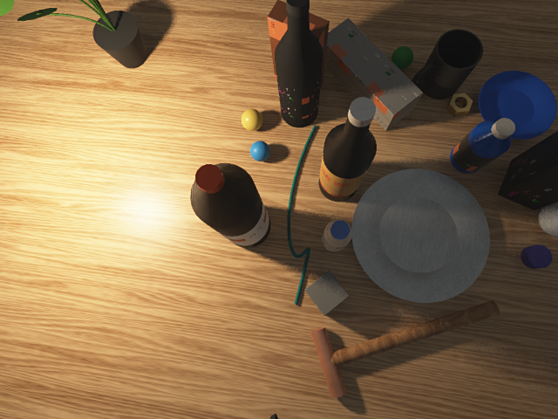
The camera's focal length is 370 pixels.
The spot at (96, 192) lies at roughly 29.5 inches from the camera.
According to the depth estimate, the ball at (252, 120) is 28.3 inches from the camera.
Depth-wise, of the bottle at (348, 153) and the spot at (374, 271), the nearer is the bottle at (348, 153).
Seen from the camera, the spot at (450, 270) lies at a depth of 26.3 inches.
